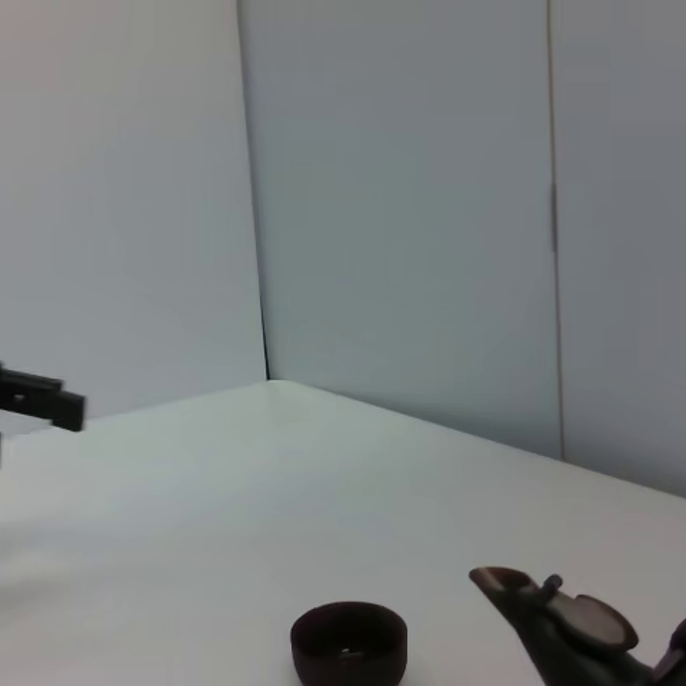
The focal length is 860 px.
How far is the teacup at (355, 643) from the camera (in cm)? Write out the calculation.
Actual size ≈ 4.9 cm
Edges: (292, 643), (406, 643)
Size in pixels = 406 − 292 = 114 px
Depth = focal length × actual size ÷ size in pixels = 860 × 4.9 ÷ 114 = 37.0 cm
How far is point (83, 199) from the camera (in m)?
0.850
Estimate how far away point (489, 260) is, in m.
0.688
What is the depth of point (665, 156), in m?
0.546
